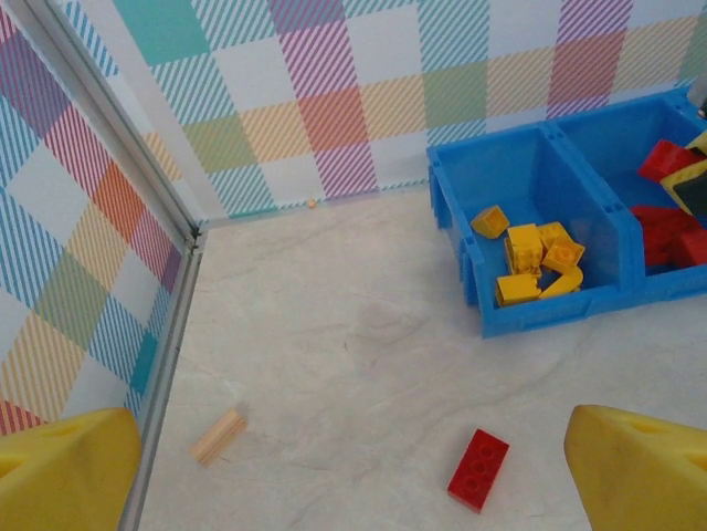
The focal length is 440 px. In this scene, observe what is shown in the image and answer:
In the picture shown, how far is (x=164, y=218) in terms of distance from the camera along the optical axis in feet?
2.326

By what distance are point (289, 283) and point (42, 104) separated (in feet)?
1.177

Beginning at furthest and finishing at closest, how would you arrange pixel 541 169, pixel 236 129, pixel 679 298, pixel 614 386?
pixel 236 129 > pixel 541 169 > pixel 679 298 > pixel 614 386

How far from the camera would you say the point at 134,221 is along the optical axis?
63.3 centimetres

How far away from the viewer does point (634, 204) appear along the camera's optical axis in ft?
1.854

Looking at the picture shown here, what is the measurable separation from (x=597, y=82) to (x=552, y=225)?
0.242m

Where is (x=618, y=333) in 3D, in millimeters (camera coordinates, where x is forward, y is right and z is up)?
(465, 293, -72)

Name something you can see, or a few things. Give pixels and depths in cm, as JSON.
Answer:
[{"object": "bin", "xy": [530, 321], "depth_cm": 46.4}, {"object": "pale wooden block", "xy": [218, 435], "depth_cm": 45.6}]

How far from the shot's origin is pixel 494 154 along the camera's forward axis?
1.851 feet

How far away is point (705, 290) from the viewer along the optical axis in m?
0.451

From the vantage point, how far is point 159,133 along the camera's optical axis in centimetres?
63.0

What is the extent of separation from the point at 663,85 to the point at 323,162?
500mm

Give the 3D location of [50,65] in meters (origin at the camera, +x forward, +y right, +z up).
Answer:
(0.508, -0.351, 0.238)

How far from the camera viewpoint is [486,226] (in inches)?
22.63

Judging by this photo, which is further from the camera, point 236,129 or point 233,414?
point 236,129

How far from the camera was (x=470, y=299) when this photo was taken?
50.9 cm

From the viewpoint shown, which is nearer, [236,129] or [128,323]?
[128,323]

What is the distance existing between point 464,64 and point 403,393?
0.430 meters
